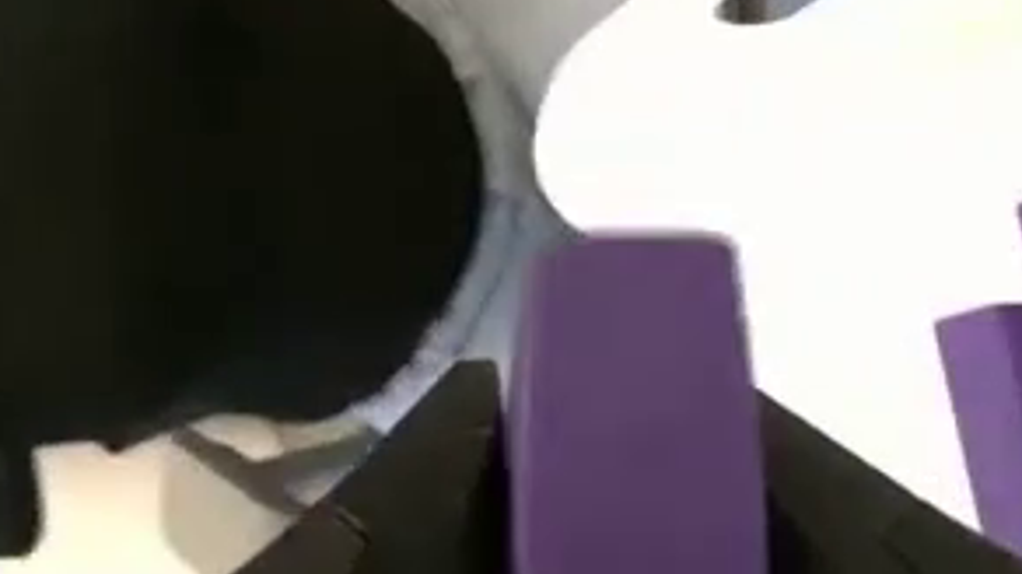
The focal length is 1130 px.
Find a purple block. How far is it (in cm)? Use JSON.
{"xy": [635, 432], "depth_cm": 7.6}
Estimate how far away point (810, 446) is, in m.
0.08
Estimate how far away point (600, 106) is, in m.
0.23
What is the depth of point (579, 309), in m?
0.08
